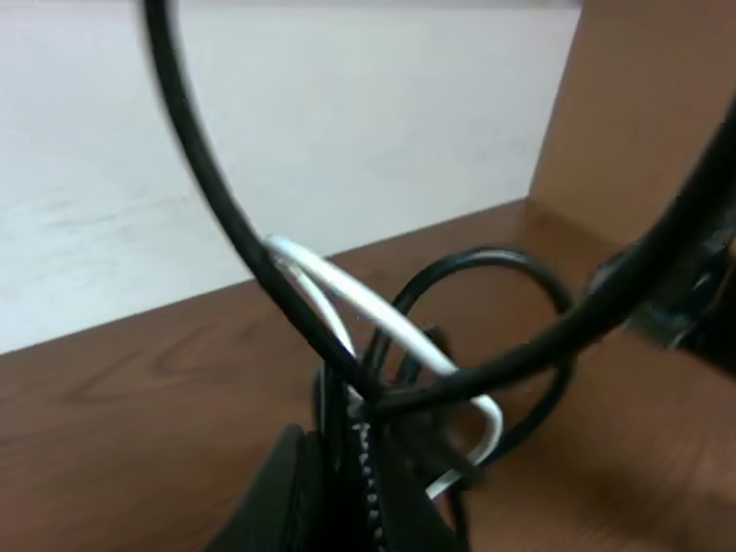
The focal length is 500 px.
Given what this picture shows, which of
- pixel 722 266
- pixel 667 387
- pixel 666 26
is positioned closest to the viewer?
pixel 722 266

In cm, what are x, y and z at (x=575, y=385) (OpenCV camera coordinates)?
(24.9, 13.2, 61.4)

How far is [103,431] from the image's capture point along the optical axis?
1.541 feet

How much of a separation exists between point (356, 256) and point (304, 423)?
335mm

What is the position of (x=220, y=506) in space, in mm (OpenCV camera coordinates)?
(-130, 203, 427)

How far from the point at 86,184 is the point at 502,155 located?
702 millimetres

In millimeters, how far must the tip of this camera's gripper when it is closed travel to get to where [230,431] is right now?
435

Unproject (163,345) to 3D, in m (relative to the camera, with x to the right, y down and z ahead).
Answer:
(-0.243, 0.083, 0.576)

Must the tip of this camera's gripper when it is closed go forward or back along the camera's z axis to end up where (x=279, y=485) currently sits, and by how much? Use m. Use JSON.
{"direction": "back", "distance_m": 0.027}

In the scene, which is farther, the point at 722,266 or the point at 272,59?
the point at 272,59

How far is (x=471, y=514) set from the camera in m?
0.46

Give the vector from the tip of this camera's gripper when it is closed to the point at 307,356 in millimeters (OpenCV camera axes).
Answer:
(-66, 63, 500)

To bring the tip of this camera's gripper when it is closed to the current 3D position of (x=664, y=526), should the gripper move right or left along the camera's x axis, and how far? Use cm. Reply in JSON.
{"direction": "right", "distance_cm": 28.0}

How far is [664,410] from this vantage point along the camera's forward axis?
599 millimetres

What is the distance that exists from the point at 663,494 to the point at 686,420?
4.92 inches

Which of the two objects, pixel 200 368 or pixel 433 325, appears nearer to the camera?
pixel 200 368

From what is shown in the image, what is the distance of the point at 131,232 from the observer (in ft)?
1.82

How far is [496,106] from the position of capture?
0.85m

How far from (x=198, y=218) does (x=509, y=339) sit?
42.9 cm

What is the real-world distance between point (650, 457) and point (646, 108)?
0.57m

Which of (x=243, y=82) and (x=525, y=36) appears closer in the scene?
(x=243, y=82)

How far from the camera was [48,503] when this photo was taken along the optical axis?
405mm

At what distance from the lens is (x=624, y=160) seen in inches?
34.62

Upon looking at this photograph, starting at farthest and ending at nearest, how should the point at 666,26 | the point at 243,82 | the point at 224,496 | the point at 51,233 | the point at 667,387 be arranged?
1. the point at 666,26
2. the point at 667,387
3. the point at 243,82
4. the point at 51,233
5. the point at 224,496

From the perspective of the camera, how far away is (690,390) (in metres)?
0.63

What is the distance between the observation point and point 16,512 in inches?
15.53

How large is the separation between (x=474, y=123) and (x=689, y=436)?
0.54 m
